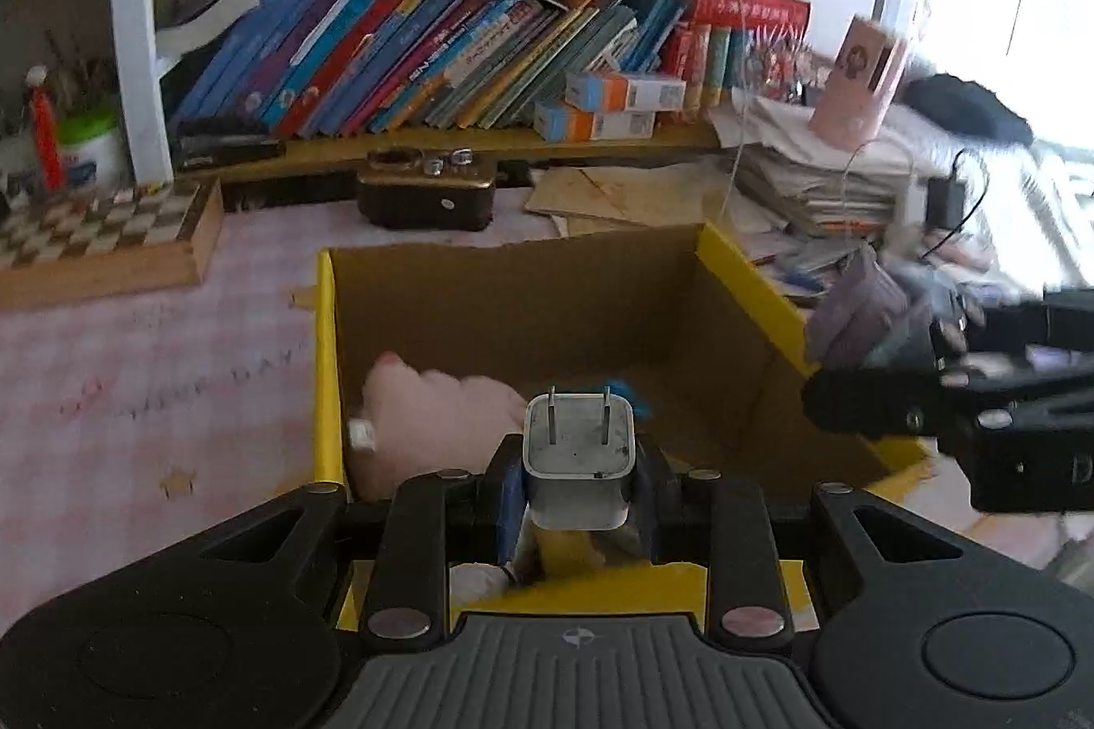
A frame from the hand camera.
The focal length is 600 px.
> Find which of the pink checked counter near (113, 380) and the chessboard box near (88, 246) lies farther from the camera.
The chessboard box
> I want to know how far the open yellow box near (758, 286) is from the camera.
32.9 centimeters
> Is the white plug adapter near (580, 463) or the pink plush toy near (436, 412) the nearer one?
The white plug adapter
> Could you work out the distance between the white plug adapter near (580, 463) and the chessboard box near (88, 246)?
52.1 centimeters
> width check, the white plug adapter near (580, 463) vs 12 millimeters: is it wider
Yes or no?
Yes
